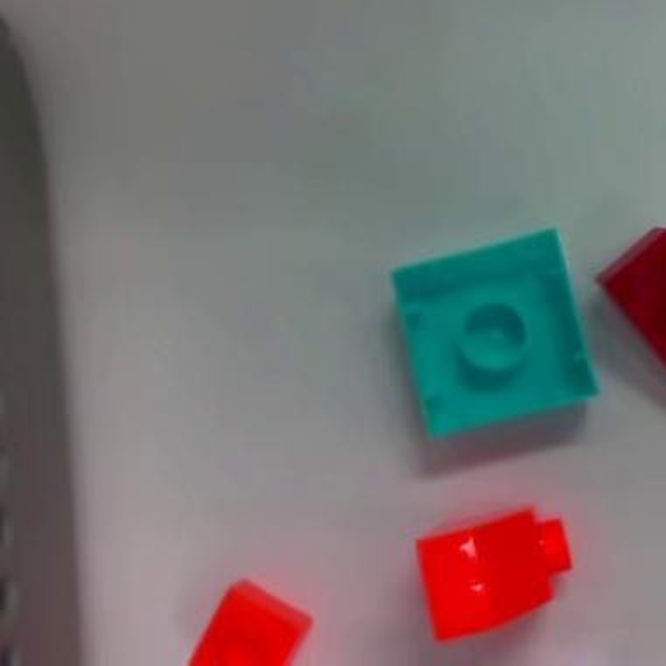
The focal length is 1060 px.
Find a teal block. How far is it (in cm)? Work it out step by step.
Location: (488, 315)
Edges: (412, 354), (578, 312)
Size in pixels = sqrt((578 - 412)**2 + (354 - 312)**2) = 171 px
Physical size ~ 3.1 cm
Distance = focal length * physical size / size in pixels = 1060 * 3.1 / 171 = 19.2 cm
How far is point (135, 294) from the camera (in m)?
0.208
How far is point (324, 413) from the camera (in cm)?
20.1
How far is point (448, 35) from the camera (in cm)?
21.0
